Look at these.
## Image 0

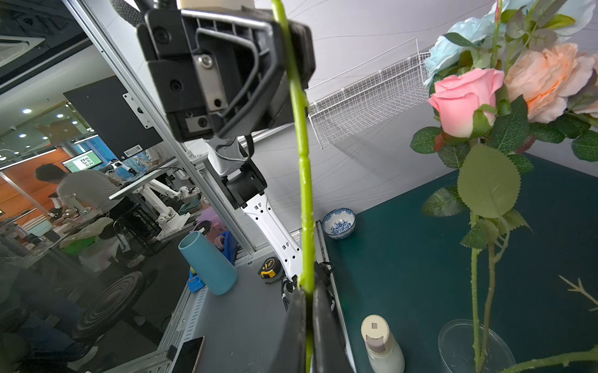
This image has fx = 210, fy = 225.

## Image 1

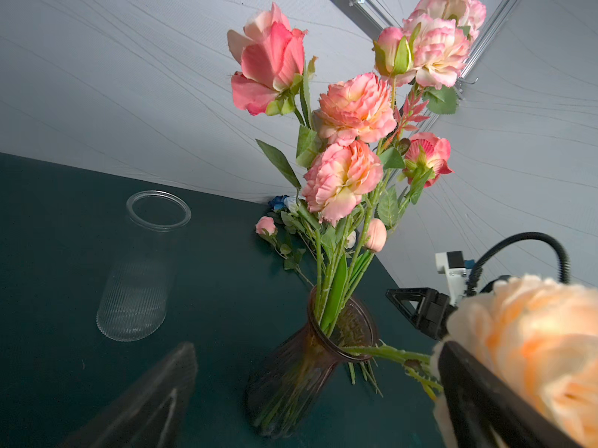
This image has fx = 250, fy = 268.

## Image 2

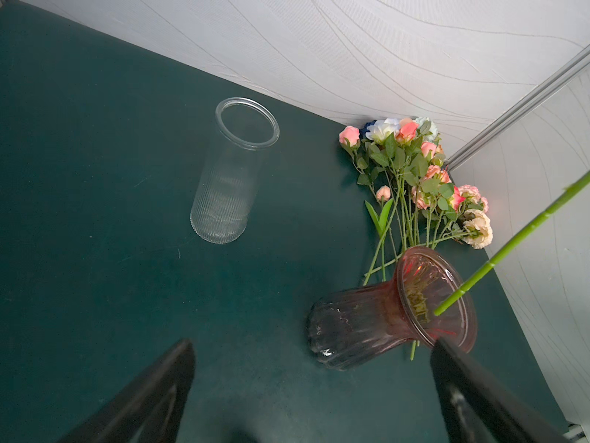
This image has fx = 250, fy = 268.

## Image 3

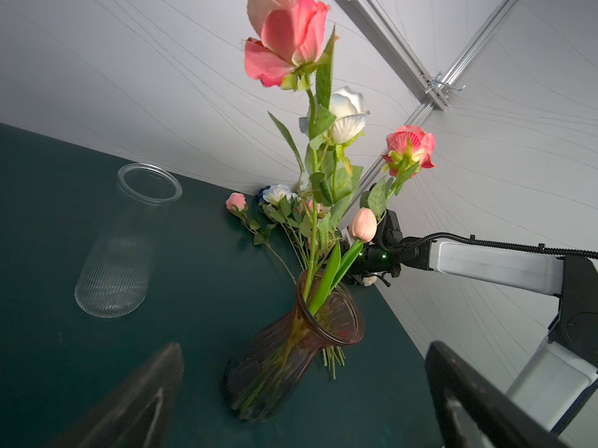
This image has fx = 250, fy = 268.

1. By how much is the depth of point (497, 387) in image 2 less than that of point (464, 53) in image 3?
75.4 cm.
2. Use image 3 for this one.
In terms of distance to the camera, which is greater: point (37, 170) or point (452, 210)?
Point (452, 210).
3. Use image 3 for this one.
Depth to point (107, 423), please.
6.5 cm.
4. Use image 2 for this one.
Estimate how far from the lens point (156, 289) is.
33.6 cm.
